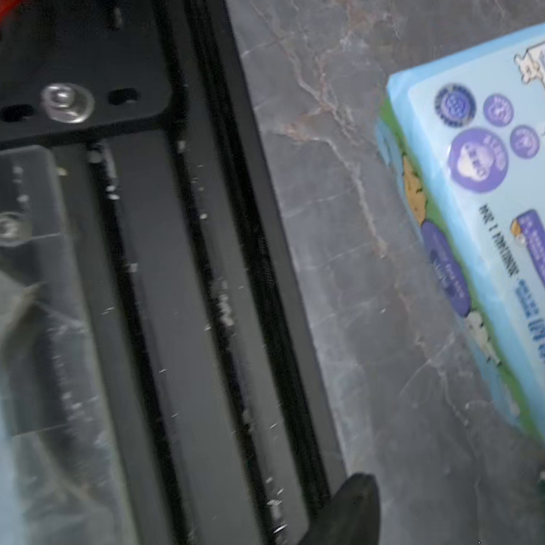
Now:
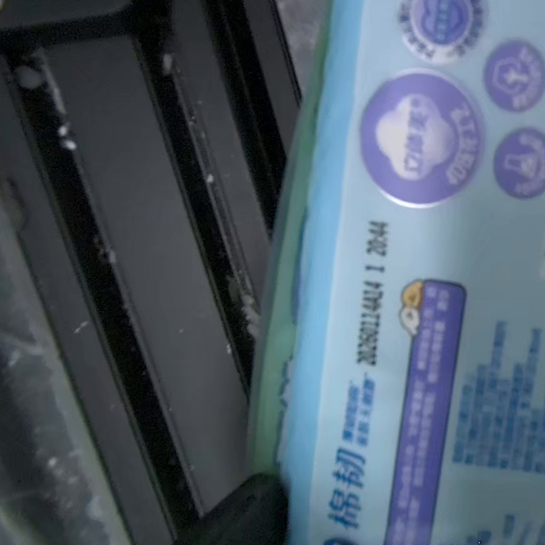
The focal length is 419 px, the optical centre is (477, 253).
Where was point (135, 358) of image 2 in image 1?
[142, 333]
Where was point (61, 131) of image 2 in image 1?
[109, 188]
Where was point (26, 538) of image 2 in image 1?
[50, 463]
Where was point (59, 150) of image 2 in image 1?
[106, 200]
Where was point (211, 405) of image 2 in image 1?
[191, 367]
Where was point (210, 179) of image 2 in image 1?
[204, 217]
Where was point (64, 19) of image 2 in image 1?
[124, 121]
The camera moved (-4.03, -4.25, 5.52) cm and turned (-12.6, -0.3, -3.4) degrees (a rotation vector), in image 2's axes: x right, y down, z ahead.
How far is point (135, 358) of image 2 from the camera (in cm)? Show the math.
In image 1: (142, 333)
Lens distortion: small, but non-square pixels can throw off triangulation
Estimated depth ≈ 11.5 cm
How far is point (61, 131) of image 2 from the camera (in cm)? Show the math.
In image 1: (109, 188)
Lens distortion: small, but non-square pixels can throw off triangulation
Estimated depth ≈ 10.9 cm
